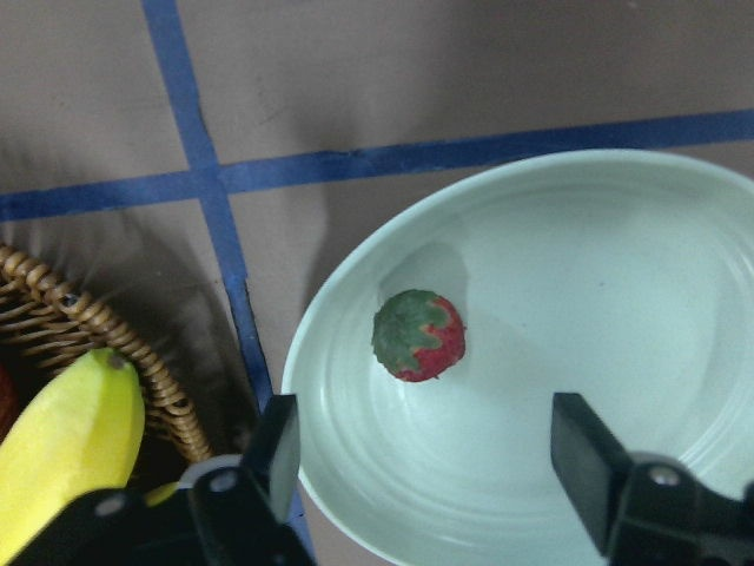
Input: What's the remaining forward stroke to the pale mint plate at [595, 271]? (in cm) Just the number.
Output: 4.0
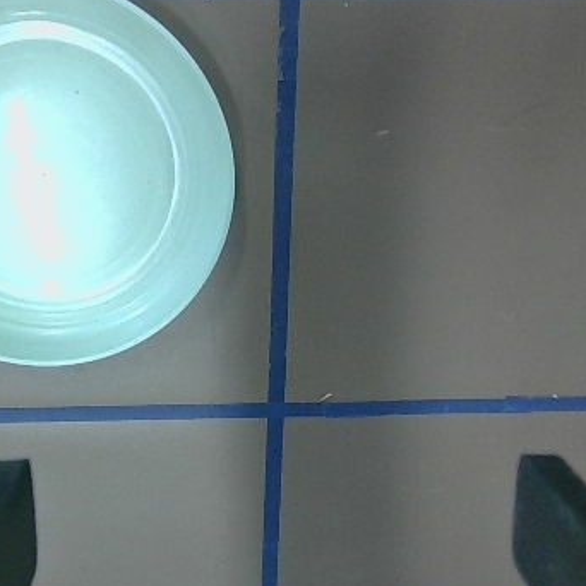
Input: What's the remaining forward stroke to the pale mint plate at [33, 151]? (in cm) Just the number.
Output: 26.5
